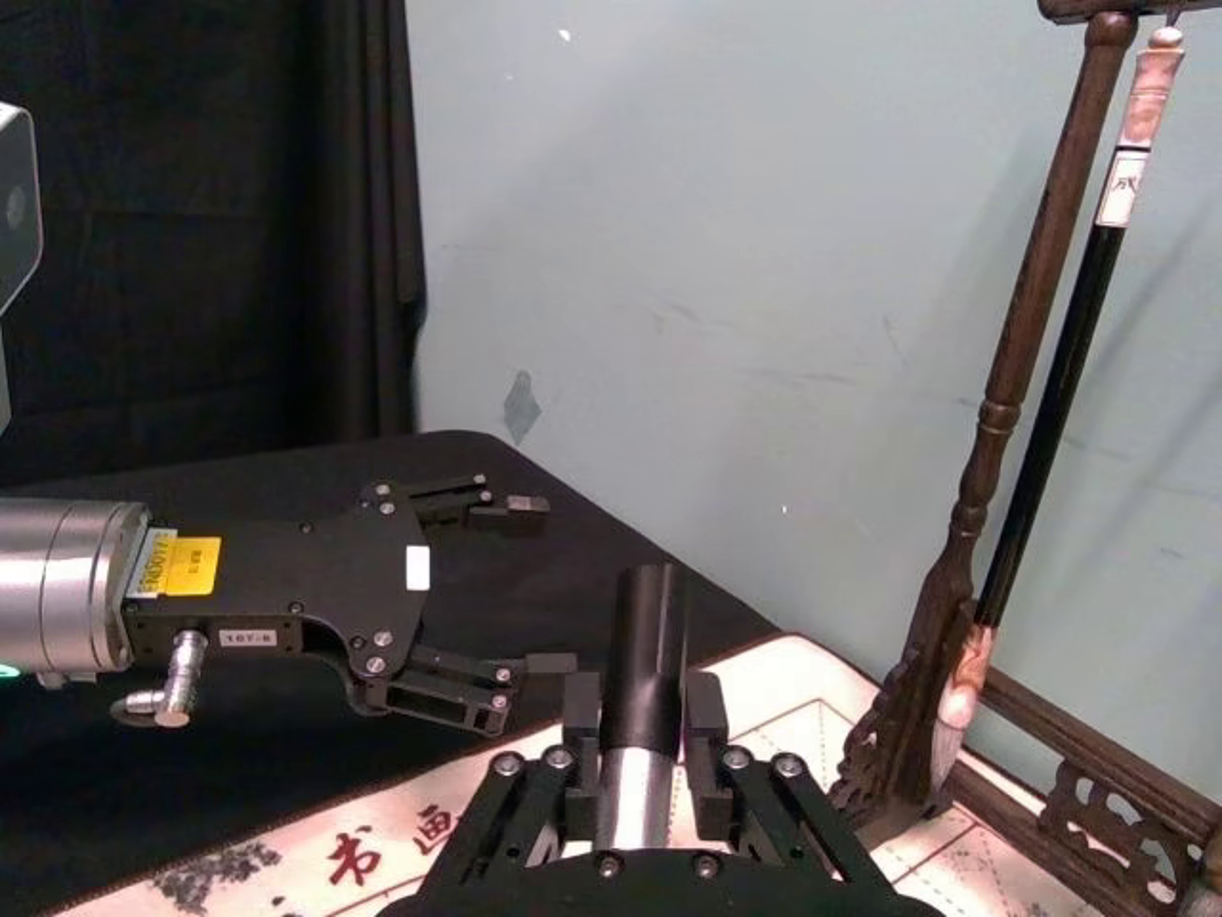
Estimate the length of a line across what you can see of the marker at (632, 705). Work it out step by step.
Physical span ~ 1.7 cm
Edges: (603, 704), (681, 709)
Span in pixels = sqrt((681 - 603)**2 + (709 - 704)**2) = 78 px
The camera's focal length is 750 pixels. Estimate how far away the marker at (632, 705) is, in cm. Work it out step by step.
Distance = focal length * physical span / span in pixels = 750 * 1.7 / 78 = 16.3 cm
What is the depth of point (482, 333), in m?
0.79
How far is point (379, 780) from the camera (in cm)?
34.7
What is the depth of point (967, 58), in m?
0.36
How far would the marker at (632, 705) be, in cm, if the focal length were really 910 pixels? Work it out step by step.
Distance = focal length * physical span / span in pixels = 910 * 1.7 / 78 = 19.8 cm
